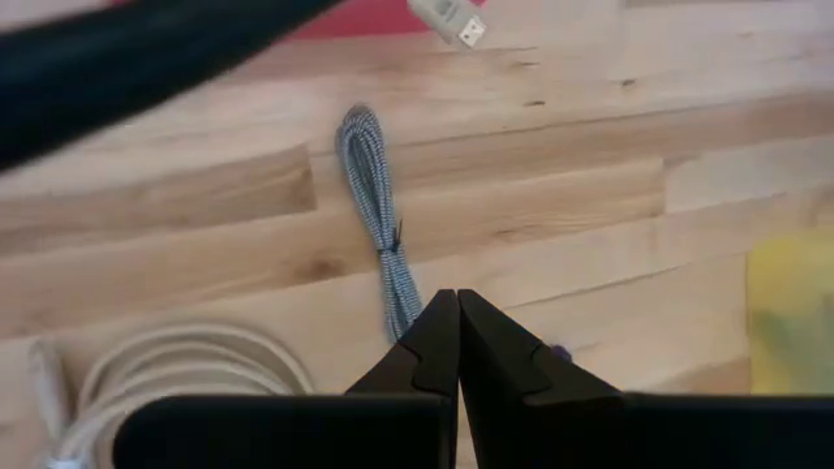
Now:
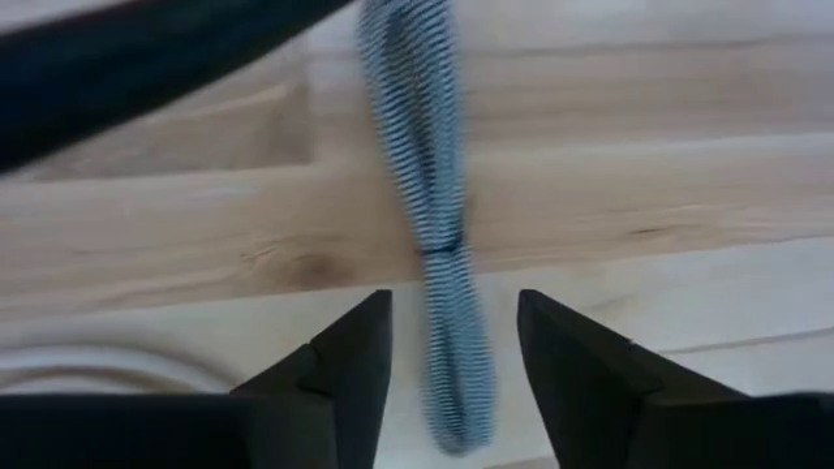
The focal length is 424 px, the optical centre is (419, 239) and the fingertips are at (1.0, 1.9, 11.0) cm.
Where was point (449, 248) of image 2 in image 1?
[393, 248]
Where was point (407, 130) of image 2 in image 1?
[363, 189]
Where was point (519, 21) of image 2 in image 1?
[418, 128]
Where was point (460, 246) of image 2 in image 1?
[398, 249]
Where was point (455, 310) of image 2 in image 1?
[400, 285]
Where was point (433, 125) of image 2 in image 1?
[378, 185]
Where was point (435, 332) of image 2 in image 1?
[391, 299]
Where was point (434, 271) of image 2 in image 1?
[386, 262]
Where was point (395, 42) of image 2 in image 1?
[355, 146]
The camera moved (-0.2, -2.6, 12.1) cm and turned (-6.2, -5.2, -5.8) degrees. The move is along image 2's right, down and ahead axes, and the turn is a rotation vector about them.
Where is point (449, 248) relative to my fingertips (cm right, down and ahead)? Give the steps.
In image 1: (393, 248)
Lens distortion: small
Corrected for the turn = (393, 248) rotated by (6.2, 5.2, 5.8) degrees = (433, 201)
Parallax in y = 201 - 248 = -47 px
Pixels from centre = 201 - 239 = -38 px
Depth = (focal length × move down - pixels from centre × move ahead) / parallax = (424 × (-2.6) - (-38) × 12.1) / (-47) = (-1102.4 - (-459.8)) / (-47) = -642.6 / (-47) = 13.7 cm
Right of the camera = (x - centre x) × depth / focal length = (449 - 419) × 13.7 / 424 = 1.0 cm
Down from the camera = (y - centre y) × depth / focal length = (248 - 239) × 13.7 / 424 = 0.3 cm
Offset = (right, down, depth) - fingertips = (1.0, 0.3, 13.7) - (1.0, 1.9, 11.0) = (0.0, -1.6, 2.7) cm
Between the fingers? no
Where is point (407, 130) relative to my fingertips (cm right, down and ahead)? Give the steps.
In image 1: (363, 189)
Lens distortion: small
Corrected for the turn = (363, 189) rotated by (6.2, 5.2, 5.8) degrees = (409, 139)
Parallax in y = 139 - 130 = 9 px, too small to triangulate
Depth ≈ 12.8 cm
Right of the camera = (x - centre x) × depth / focal length = (407 - 419) × 12.8 / 424 = -0.4 cm
Down from the camera = (y - centre y) × depth / focal length = (130 - 239) × 12.8 / 424 = -3.3 cm
Offset = (right, down, depth) - fingertips = (-0.4, -3.3, 12.8) - (1.0, 1.9, 11.0) = (-1.4, -5.2, 1.8) cm
Between the fingers? no
